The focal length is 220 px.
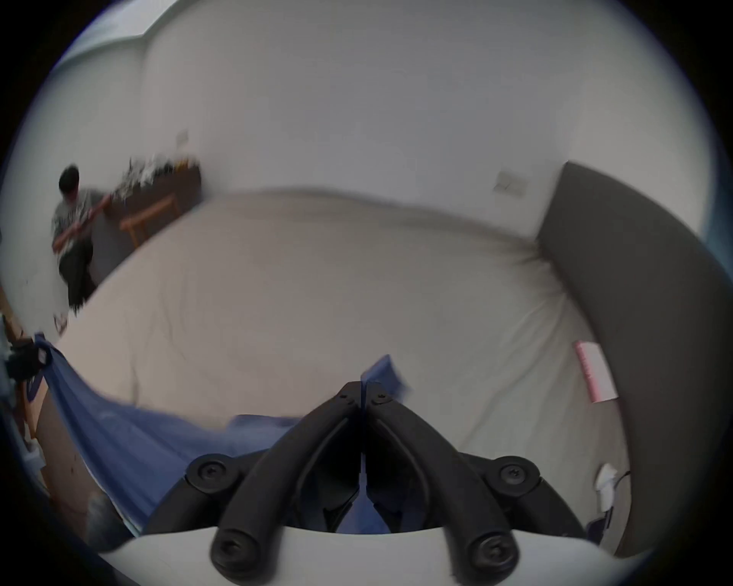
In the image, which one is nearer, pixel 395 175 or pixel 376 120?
pixel 376 120

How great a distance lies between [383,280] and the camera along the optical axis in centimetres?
59.6

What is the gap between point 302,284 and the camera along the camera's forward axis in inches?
22.10

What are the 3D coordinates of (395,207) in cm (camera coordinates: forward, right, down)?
(101.9, 14.6, -42.9)

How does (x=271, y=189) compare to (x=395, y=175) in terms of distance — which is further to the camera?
(x=271, y=189)

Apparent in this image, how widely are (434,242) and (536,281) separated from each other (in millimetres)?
439

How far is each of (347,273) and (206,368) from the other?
43.4cm

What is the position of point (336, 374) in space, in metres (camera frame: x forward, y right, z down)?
(0.386, -0.057, 0.152)

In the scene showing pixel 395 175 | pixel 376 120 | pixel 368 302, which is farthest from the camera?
pixel 395 175

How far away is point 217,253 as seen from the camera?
2.153ft

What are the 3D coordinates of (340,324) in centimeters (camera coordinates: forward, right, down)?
(47.5, -5.7, 6.9)

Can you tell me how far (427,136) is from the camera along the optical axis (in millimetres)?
801

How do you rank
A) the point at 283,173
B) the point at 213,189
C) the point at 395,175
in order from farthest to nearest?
the point at 213,189 → the point at 283,173 → the point at 395,175

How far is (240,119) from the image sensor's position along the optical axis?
854 millimetres

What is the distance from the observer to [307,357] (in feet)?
1.338

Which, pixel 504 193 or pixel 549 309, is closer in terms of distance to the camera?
pixel 549 309

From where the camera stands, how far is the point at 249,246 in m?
0.696

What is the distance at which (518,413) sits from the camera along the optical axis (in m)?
0.322

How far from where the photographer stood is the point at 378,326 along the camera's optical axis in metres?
0.478

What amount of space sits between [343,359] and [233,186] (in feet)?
4.619

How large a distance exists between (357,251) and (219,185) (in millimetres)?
1271

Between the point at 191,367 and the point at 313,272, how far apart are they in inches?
15.92

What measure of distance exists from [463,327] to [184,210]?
183.5cm
